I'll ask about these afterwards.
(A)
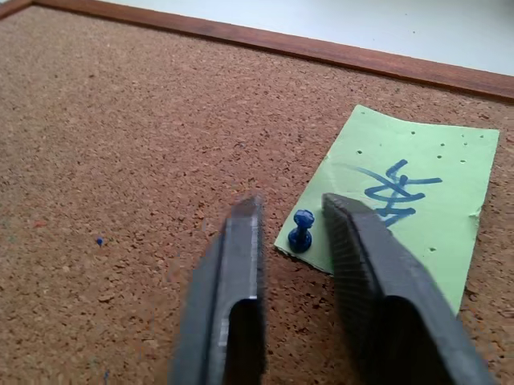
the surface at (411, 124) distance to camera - 5 inches.
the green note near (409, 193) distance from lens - 4 inches.
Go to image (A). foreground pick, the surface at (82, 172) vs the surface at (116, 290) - The surface at (116, 290).
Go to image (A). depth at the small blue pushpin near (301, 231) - 4 inches.
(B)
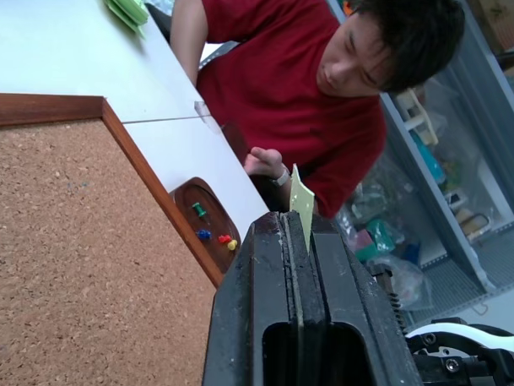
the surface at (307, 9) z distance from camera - 29 inches.
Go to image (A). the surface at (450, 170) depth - 4 inches.
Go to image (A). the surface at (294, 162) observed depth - 5 inches.
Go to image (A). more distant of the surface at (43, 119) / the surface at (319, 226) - The surface at (43, 119).
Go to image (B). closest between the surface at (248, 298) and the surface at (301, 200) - The surface at (248, 298).
